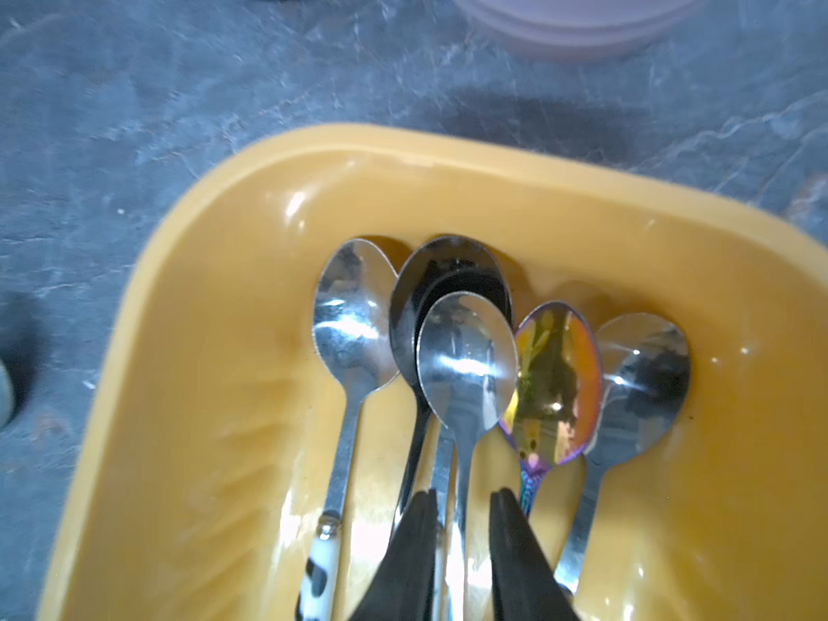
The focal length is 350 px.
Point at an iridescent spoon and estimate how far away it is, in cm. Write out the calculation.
Pixel: (550, 417)
Edge pixels: (537, 490), (569, 306)
Size in pixels = sqrt((569 - 537)^2 + (490 - 306)^2) = 187 px
True size: about 6.2 cm
Depth = focal length * true size / size in pixels = 350 * 6.2 / 187 = 11.6 cm
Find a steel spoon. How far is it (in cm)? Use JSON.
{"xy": [643, 345], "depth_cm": 10.9}
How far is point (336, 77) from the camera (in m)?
0.147
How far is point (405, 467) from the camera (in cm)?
13.0
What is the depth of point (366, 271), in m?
0.112
